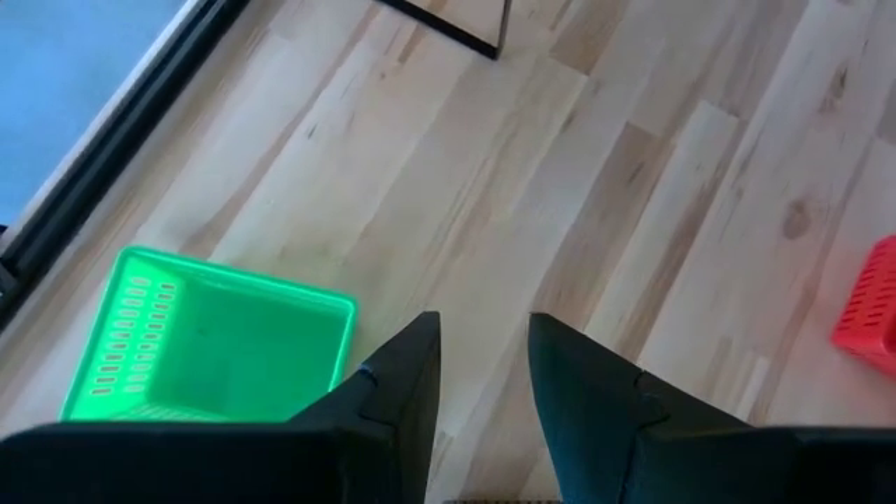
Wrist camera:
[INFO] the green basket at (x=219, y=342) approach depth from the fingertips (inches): 7.3
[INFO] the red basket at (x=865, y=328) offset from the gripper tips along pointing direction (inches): 6.7
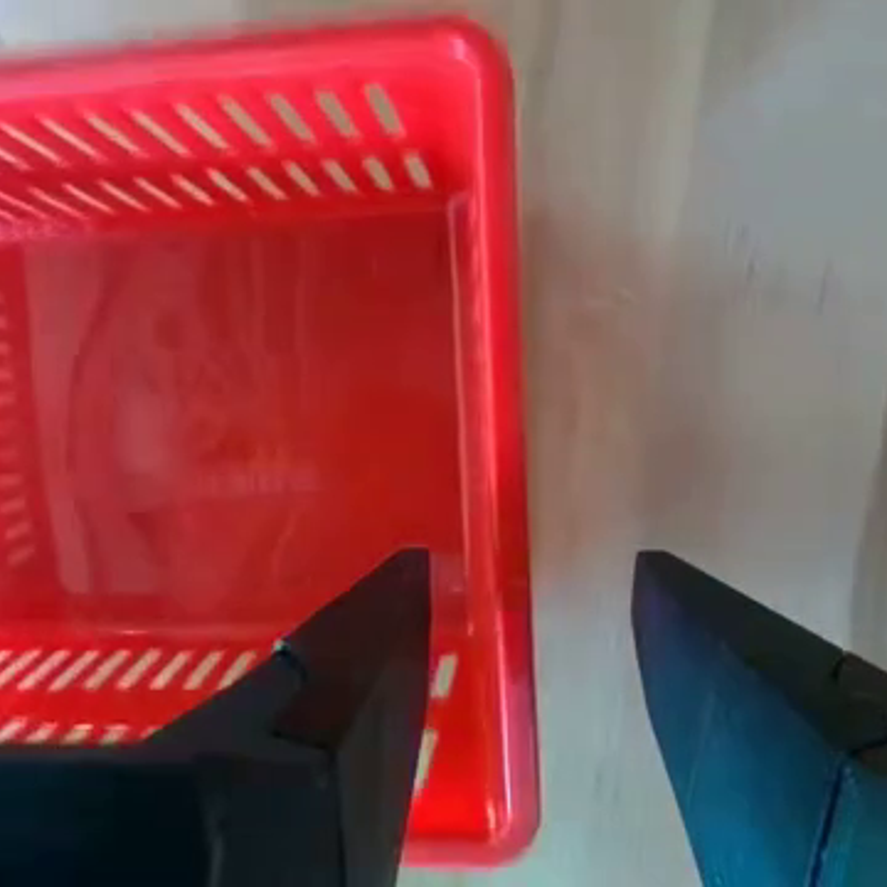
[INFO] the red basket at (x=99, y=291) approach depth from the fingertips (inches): 2.7
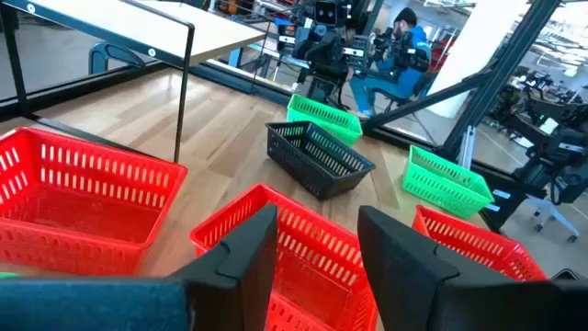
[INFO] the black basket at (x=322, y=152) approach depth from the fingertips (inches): 16.7
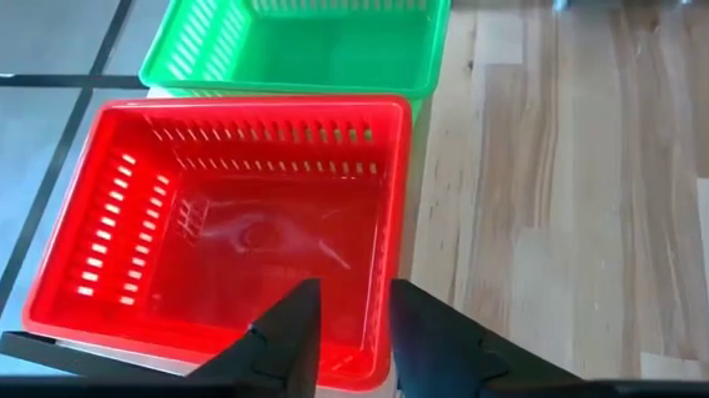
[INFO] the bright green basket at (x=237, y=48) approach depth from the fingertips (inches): 16.1
